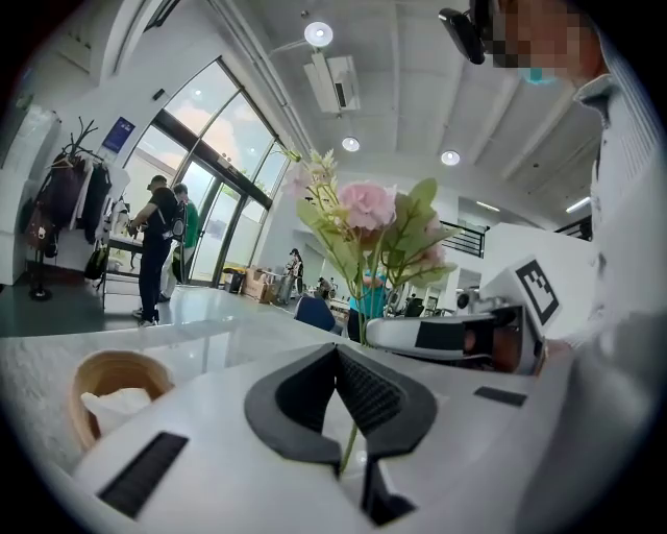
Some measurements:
farther from camera: the point at (223, 202) than the point at (463, 257)? Return JSON.
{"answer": false}
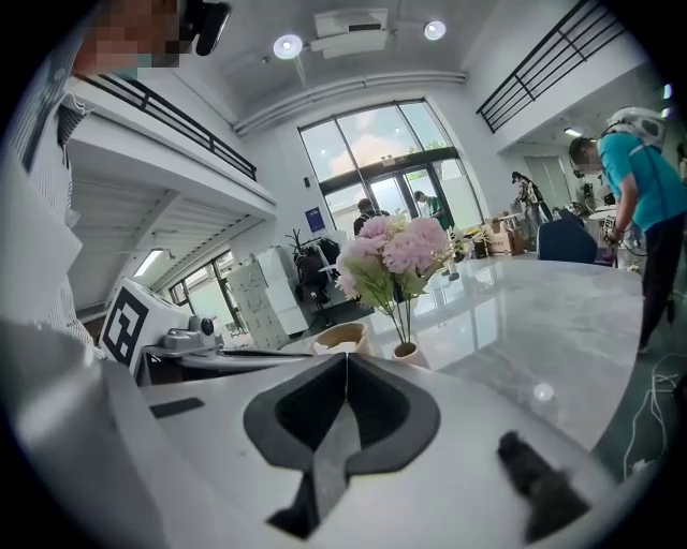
farther from camera: the point at (205, 216) than the point at (365, 283)? Return JSON.
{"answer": true}
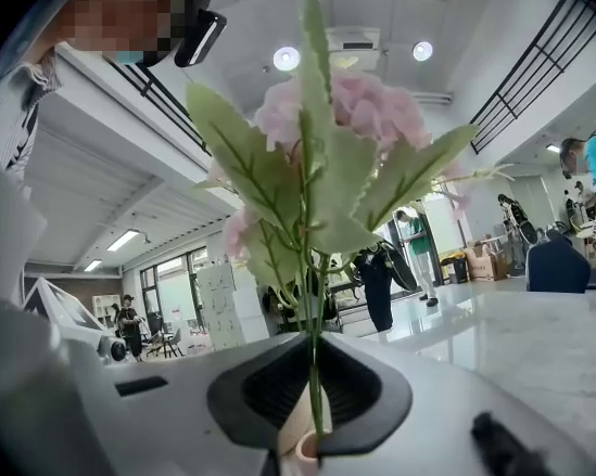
farther from camera: the point at (189, 210) than the point at (432, 296)? Return JSON.
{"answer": true}
